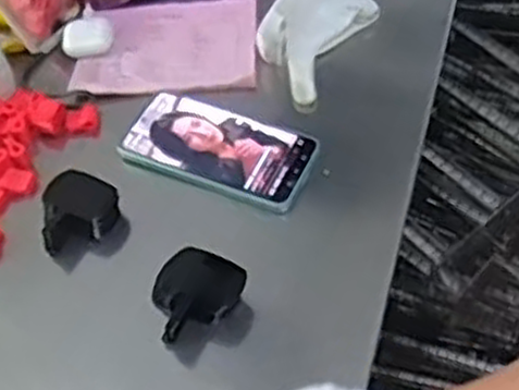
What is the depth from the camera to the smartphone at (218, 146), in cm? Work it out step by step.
Edges: (135, 121), (307, 179)
Real size parallel to the image plane ≈ 15.4 cm
Size in pixels = √((307 − 135)² + (179 − 121)²) = 182 px
Focal length ≈ 840 px
Distance from the camera = focal length × real size ÷ size in pixels = 840 × 15.4 ÷ 182 = 71.1 cm
